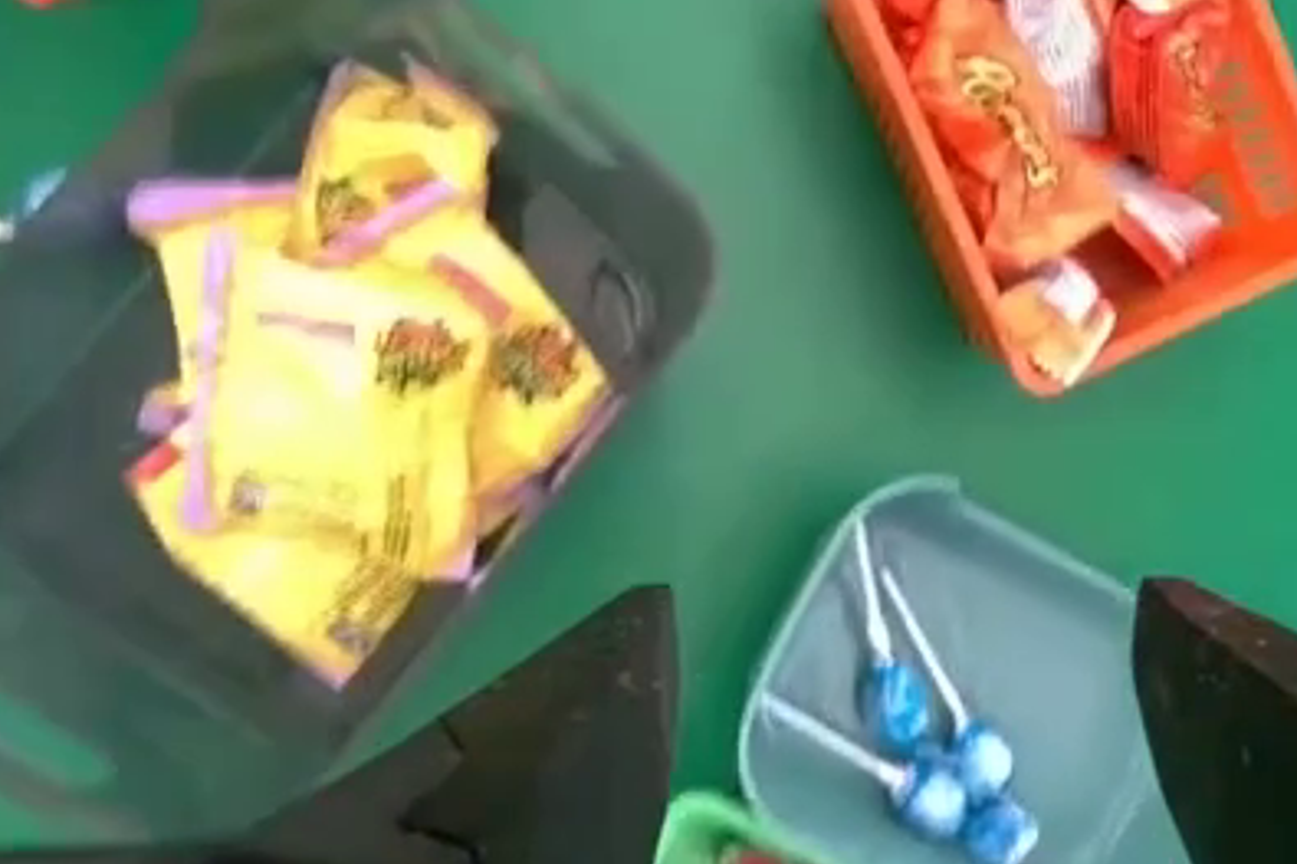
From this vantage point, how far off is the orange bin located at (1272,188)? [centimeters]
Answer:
32.2
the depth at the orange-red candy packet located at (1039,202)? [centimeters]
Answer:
30.1
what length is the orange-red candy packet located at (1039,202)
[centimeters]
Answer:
8.0
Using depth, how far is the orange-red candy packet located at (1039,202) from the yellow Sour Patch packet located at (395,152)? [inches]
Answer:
6.9
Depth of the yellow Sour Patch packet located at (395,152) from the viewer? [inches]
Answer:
10.9
